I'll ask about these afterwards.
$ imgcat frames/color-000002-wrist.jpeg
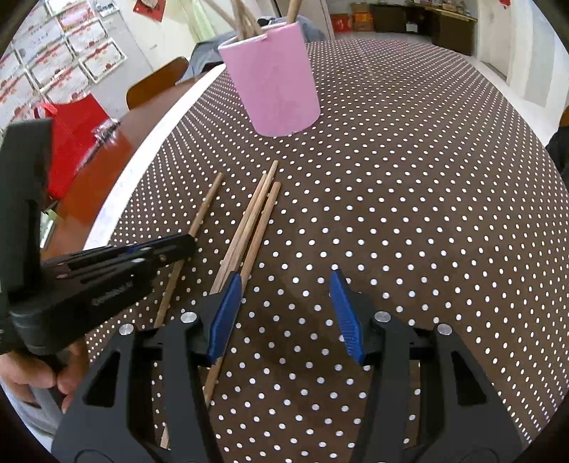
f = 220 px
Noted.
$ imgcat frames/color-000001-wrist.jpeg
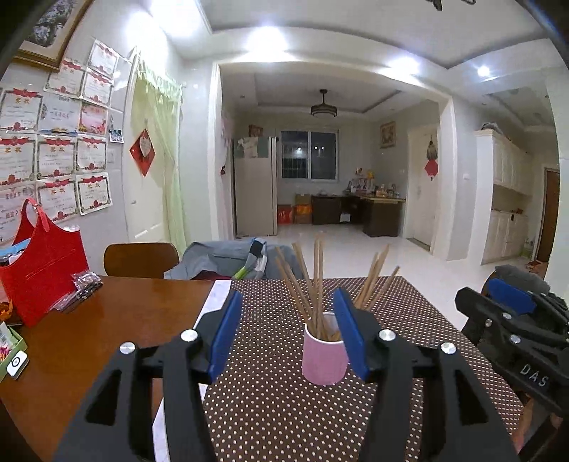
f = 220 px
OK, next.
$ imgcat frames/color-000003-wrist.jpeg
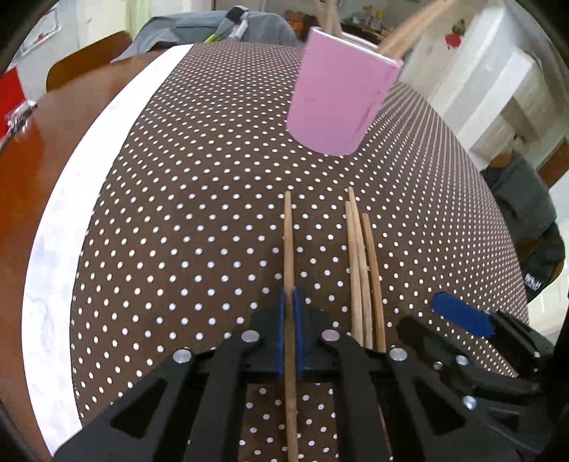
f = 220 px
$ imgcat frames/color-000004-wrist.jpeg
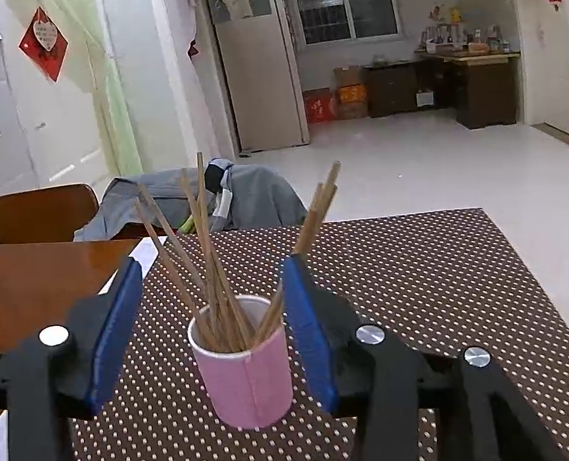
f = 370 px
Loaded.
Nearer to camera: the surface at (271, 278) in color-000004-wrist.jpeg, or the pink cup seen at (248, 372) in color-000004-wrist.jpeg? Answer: the pink cup seen at (248, 372) in color-000004-wrist.jpeg
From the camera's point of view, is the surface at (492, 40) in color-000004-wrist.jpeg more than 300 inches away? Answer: no
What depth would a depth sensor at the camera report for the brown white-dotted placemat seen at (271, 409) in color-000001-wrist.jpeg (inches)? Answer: 10.3 inches
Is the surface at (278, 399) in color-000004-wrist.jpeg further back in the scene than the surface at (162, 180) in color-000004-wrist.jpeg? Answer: no
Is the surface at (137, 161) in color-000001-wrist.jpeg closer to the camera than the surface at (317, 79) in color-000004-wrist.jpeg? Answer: yes
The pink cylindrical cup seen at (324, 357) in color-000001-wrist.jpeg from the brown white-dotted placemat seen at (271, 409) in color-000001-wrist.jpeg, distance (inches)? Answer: 4.8 inches
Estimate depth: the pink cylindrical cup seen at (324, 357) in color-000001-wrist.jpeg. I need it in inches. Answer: 11.3 inches
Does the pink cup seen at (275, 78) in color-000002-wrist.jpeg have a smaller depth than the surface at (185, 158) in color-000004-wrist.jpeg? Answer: yes
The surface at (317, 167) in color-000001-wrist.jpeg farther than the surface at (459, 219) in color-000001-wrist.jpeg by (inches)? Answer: 91.2 inches
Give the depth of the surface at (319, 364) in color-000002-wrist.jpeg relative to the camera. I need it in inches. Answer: 4.3 inches
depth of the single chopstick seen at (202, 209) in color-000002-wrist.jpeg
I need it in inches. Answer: 7.7 inches
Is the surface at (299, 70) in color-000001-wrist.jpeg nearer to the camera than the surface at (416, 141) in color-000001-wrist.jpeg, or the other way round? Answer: the surface at (299, 70) in color-000001-wrist.jpeg
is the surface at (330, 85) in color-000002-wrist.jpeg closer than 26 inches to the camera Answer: yes
